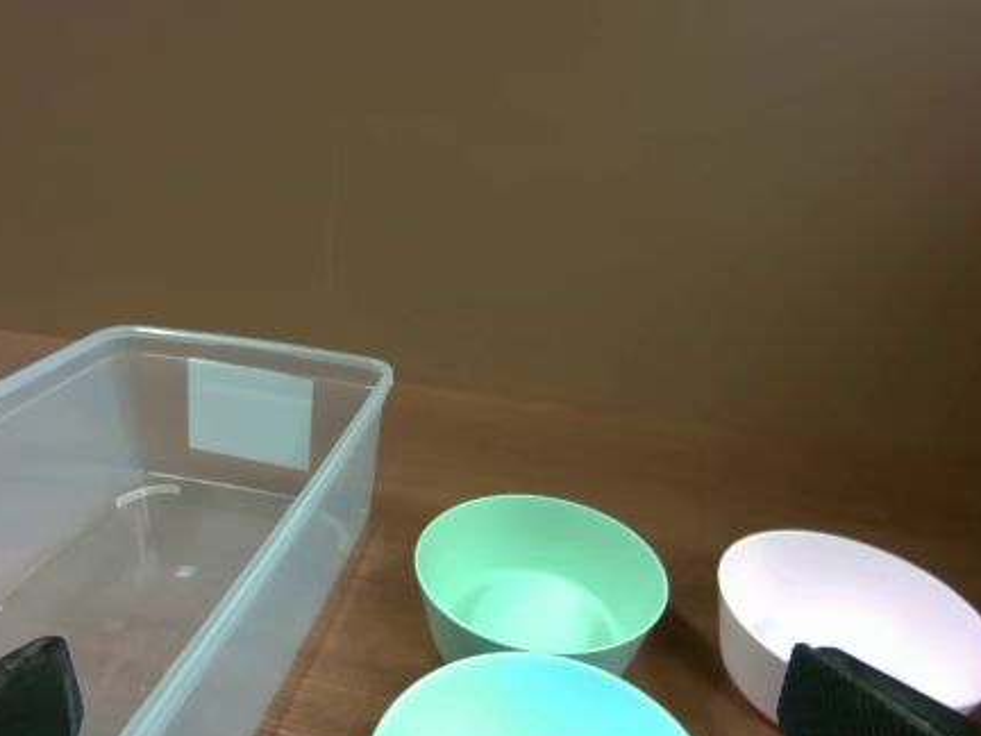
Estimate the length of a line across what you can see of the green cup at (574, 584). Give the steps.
True span ≈ 11.7 cm
Edge pixels: (417, 572), (666, 591)
Apparent span = √((666 - 417)² + (591 - 572)²) = 250 px
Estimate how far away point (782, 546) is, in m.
0.38
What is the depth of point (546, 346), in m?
0.60
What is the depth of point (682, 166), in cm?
53.1
